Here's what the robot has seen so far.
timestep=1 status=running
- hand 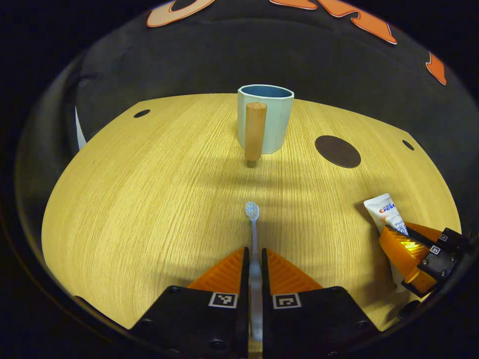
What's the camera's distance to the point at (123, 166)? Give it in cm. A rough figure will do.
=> 25 centimetres
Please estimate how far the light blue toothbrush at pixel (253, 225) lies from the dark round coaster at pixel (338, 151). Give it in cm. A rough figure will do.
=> 22 centimetres
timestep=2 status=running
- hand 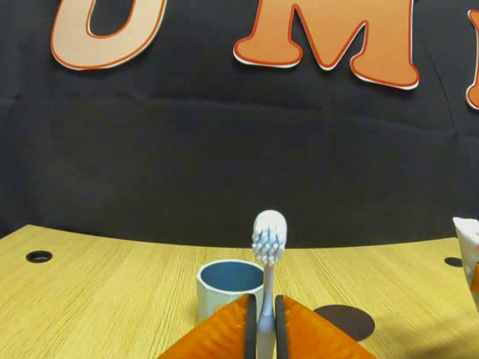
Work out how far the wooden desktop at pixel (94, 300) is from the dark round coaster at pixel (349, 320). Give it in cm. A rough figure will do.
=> 36 centimetres
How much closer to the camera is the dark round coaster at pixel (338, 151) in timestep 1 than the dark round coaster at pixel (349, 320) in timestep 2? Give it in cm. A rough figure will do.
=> 7 centimetres
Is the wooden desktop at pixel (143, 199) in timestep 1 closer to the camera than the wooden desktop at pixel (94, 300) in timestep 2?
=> Yes
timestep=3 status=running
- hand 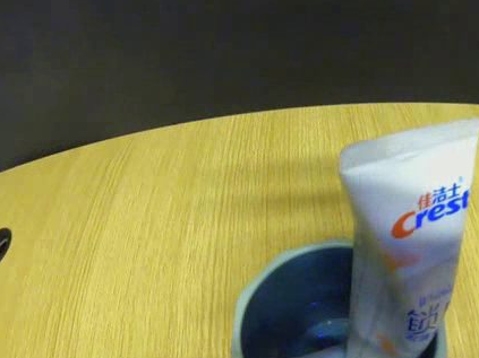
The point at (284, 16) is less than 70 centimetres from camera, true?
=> Yes
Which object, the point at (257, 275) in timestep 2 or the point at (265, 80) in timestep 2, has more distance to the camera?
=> The point at (265, 80) in timestep 2
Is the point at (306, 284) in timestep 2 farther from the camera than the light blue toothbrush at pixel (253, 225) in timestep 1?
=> Yes
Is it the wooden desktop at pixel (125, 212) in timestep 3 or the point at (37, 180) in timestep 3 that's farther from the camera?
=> The point at (37, 180) in timestep 3
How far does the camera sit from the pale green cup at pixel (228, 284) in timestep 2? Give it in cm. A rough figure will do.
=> 35 centimetres
